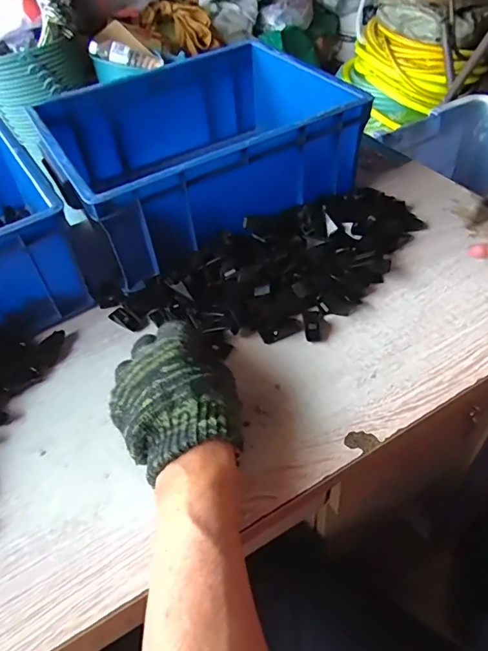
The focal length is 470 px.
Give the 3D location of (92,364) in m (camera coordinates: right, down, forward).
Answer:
(-0.150, 0.039, 0.470)

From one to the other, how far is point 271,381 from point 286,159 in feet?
0.832

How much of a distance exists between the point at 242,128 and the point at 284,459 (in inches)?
22.22

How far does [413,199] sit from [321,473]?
0.384 metres

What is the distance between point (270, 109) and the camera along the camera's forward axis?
725 millimetres

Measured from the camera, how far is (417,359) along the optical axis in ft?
1.448

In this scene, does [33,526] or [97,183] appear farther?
[97,183]

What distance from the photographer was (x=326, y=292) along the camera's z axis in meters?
0.484

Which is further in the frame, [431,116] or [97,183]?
[431,116]

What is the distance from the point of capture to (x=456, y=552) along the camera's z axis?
1.172m

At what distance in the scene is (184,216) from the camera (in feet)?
1.645

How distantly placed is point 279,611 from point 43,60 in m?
1.456

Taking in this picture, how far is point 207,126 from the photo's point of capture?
722mm

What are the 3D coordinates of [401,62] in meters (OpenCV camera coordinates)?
(0.611, -1.015, 1.831)

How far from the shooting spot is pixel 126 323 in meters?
0.496

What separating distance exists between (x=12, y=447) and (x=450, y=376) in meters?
0.391

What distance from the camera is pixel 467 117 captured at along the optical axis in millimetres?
895

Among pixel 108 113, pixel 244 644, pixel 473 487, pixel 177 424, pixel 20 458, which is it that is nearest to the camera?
pixel 244 644

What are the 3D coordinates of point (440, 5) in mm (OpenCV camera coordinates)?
(711, -1158, 1713)

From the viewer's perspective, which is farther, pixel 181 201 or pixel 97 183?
pixel 97 183

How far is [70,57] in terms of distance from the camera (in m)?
1.451

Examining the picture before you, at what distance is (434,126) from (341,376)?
671 mm

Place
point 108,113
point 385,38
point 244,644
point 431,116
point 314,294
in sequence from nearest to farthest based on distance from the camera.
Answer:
point 244,644
point 314,294
point 108,113
point 431,116
point 385,38
